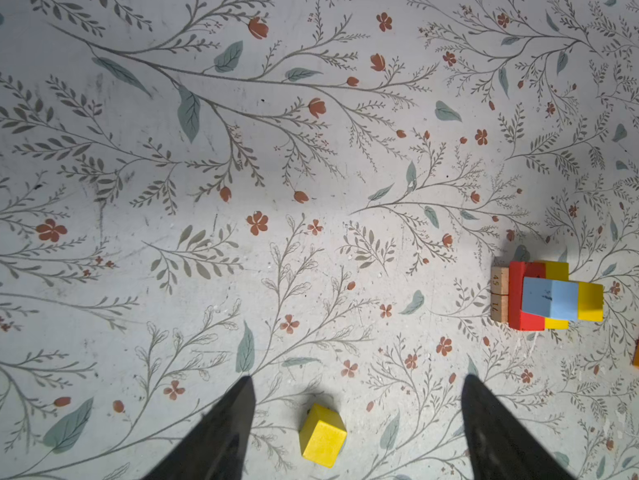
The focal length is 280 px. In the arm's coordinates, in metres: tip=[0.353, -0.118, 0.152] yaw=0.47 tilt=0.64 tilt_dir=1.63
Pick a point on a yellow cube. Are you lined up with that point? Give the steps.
Yellow cube: pixel (322, 434)
Where the gripper would land if it went straight down: (307, 320)
Offset right in the picture ~ 0.010 m
Offset up in the picture ~ -0.073 m
Picture right, in the arm's axes = (cos(yaw), sin(yaw)) = (cos(0.47), sin(0.47)) = (0.892, 0.453)
Picture up, in the arm's axes = (-sin(yaw), cos(yaw)) = (-0.453, 0.892)
Move = offset right * picture right + offset up * picture up = 0.010 * (0.892, 0.453) + (-0.073) * (-0.453, 0.892) = (0.042, -0.061) m
Target = tip + move = (0.353, -0.118) + (0.042, -0.061) = (0.395, -0.179) m
Distance to move = sqrt(0.042**2 + (-0.061)**2) = 0.074 m
Lined up (within 0.02 m)? 0.074 >= 0.02, so no
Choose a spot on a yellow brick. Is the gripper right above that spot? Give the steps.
Yellow brick: pixel (591, 290)
Where the gripper would land if it went straight down: (307, 320)
Offset right in the picture ~ 0.239 m
Offset up in the picture ~ 0.020 m
Picture right, in the arm's axes = (cos(yaw), sin(yaw)) = (cos(0.47), sin(0.47)) = (0.892, 0.453)
Picture up, in the arm's axes = (-sin(yaw), cos(yaw)) = (-0.453, 0.892)
Move = offset right * picture right + offset up * picture up = 0.239 * (0.892, 0.453) + 0.020 * (-0.453, 0.892) = (0.204, 0.126) m
Target = tip + move = (0.353, -0.118) + (0.204, 0.126) = (0.557, 0.008) m
Distance to move = sqrt(0.204**2 + 0.126**2) = 0.240 m
Lined up (within 0.02 m)? 0.240 >= 0.02, so no
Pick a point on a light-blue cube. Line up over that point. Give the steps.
Light-blue cube: pixel (550, 297)
Where the gripper would land if it went straight down: (307, 320)
Offset right in the picture ~ 0.192 m
Offset up in the picture ~ 0.016 m
Picture right, in the arm's axes = (cos(yaw), sin(yaw)) = (cos(0.47), sin(0.47)) = (0.892, 0.453)
Picture up, in the arm's axes = (-sin(yaw), cos(yaw)) = (-0.453, 0.892)
Move = offset right * picture right + offset up * picture up = 0.192 * (0.892, 0.453) + 0.016 * (-0.453, 0.892) = (0.164, 0.101) m
Target = tip + move = (0.353, -0.118) + (0.164, 0.101) = (0.517, -0.017) m
Distance to move = sqrt(0.164**2 + 0.101**2) = 0.193 m
Lined up before moving (within 0.02 m)? 0.193 >= 0.02, so no
